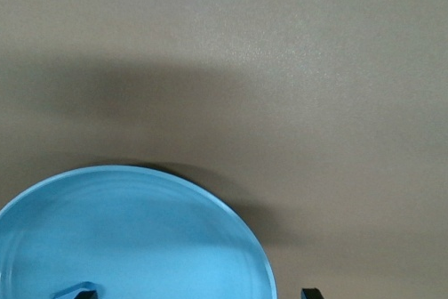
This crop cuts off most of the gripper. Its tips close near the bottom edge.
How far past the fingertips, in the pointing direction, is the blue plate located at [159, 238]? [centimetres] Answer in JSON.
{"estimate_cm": 6.7}
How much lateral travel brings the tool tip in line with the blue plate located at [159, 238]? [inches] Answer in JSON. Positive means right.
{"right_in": -1.2}
